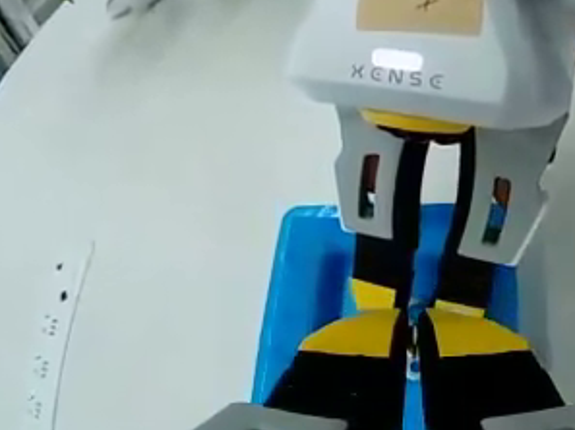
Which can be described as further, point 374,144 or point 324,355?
point 374,144

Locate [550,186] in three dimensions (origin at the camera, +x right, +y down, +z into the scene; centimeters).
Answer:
(16.9, -1.3, 22.7)

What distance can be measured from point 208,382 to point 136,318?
0.268ft

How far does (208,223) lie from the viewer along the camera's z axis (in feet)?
1.044

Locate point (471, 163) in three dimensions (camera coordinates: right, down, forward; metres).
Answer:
(0.068, -0.018, 0.140)

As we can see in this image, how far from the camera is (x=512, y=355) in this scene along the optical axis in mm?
77

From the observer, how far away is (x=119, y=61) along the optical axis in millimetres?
521

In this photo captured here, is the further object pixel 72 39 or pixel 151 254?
pixel 72 39

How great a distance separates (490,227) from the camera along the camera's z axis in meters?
0.140

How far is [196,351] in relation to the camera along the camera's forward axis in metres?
0.270

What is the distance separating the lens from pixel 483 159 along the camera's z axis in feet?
0.432

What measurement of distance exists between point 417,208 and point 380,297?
42mm

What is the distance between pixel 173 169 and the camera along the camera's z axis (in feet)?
1.195

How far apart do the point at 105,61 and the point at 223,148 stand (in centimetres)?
33.2

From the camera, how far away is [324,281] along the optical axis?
0.254 m

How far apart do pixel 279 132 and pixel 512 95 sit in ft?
0.921

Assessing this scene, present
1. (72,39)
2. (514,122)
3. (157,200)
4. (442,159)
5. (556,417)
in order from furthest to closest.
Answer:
(72,39) → (157,200) → (442,159) → (514,122) → (556,417)

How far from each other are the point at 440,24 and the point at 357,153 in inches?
3.70

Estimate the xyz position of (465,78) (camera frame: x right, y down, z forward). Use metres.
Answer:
(0.032, -0.024, 0.066)

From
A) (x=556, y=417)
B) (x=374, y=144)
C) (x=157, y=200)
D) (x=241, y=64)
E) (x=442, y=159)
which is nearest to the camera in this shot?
(x=556, y=417)

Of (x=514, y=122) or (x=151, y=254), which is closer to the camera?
(x=514, y=122)

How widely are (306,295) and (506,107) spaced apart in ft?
0.613

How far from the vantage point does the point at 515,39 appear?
6.1 centimetres
